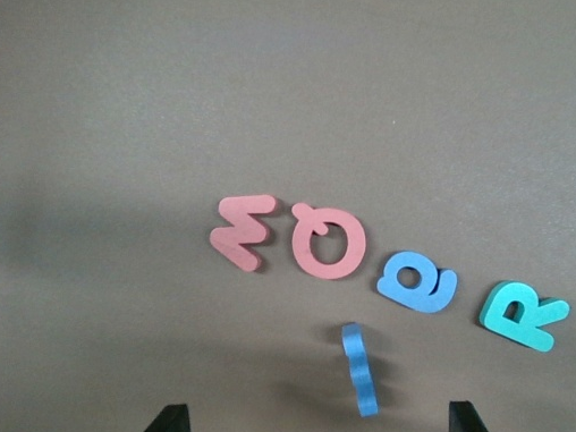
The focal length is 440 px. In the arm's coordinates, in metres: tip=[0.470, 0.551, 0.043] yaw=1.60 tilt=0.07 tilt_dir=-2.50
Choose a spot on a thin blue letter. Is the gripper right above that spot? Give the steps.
Thin blue letter: at (358, 367)
Spot straight below the gripper: (329, 372)
Offset right in the image ≈ 0.014 m
Offset up in the image ≈ 0.008 m
Image right, in the arm's axes = (cos(yaw), sin(yaw)) = (cos(1.60), sin(1.60)) = (-0.029, 1.000)
Image up, in the arm's axes = (-sin(yaw), cos(yaw)) = (-1.000, -0.029)
Move = offset right × image right + offset up × image up = 0.014 × (-0.029, 1.000) + 0.008 × (-1.000, -0.029) = (-0.008, 0.014) m
New position = tip + move = (0.470, 0.551) + (-0.008, 0.014) = (0.462, 0.565) m
Distance to move = √((-0.008)² + 0.014²) = 0.016 m
Lined up (within 0.02 m)? 0.016 < 0.02, so yes
